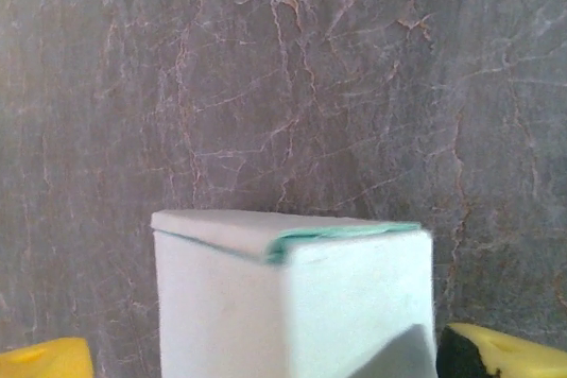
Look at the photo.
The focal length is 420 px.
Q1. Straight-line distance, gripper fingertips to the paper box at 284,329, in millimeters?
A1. About 12 millimeters straight-line.

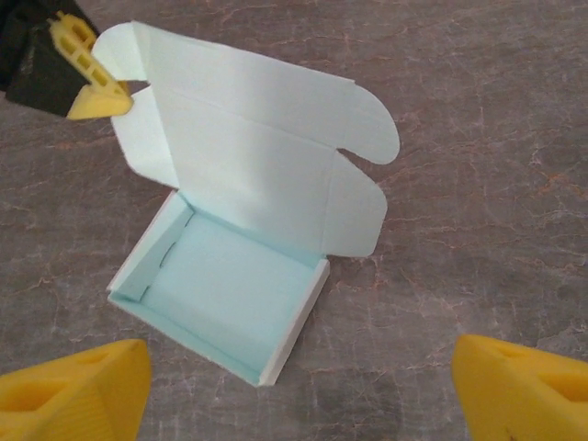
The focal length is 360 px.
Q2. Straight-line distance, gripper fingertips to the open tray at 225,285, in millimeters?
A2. About 236 millimeters straight-line.

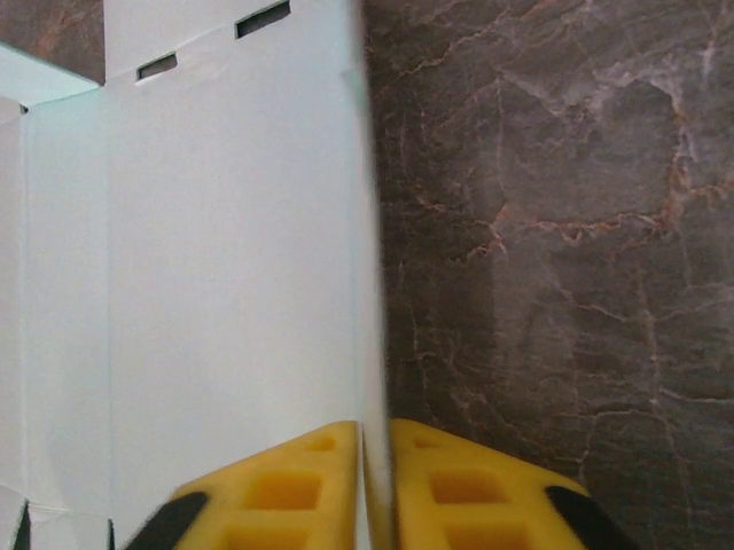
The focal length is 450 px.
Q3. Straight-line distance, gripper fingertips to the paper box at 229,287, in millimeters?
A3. About 60 millimeters straight-line.

